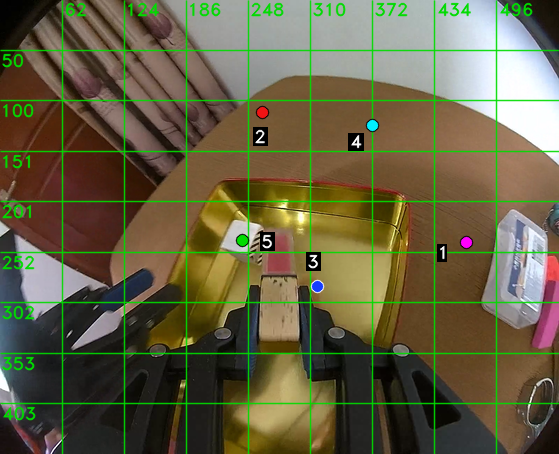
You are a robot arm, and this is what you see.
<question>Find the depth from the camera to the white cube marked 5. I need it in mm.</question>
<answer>179mm</answer>
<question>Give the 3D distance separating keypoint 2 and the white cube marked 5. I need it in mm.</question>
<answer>287mm</answer>
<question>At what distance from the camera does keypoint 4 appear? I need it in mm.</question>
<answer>239mm</answer>
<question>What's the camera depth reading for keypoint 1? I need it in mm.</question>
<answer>137mm</answer>
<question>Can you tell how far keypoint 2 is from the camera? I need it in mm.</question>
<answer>348mm</answer>
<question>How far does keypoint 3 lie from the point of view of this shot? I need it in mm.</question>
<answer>169mm</answer>
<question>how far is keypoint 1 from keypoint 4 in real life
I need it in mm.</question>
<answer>188mm</answer>
